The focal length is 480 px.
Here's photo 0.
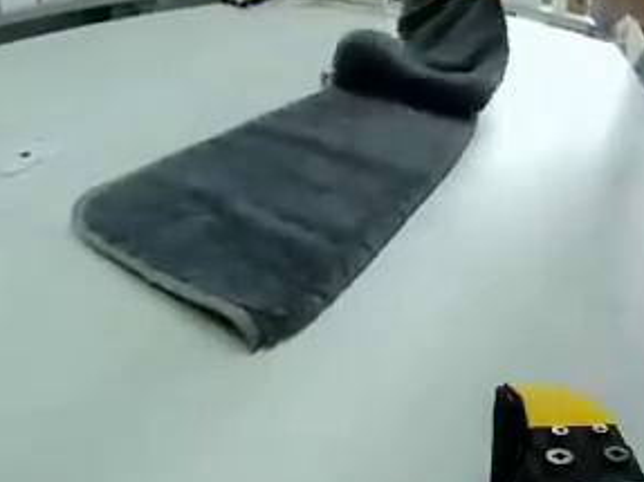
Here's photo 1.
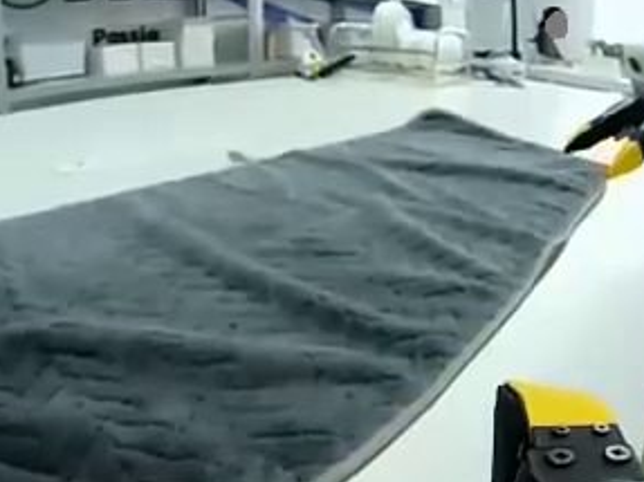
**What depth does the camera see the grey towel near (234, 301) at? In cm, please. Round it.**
about 26 centimeters

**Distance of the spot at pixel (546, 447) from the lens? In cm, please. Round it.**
about 8 centimeters

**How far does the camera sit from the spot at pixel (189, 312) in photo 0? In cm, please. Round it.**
about 22 centimeters

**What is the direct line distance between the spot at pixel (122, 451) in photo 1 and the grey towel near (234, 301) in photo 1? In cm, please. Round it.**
about 12 centimeters

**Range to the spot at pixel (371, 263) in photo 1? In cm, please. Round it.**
about 31 centimeters

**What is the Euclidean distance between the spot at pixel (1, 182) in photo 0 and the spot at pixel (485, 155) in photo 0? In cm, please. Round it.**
about 41 centimeters

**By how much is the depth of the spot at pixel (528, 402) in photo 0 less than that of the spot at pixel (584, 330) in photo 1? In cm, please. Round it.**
14 centimeters

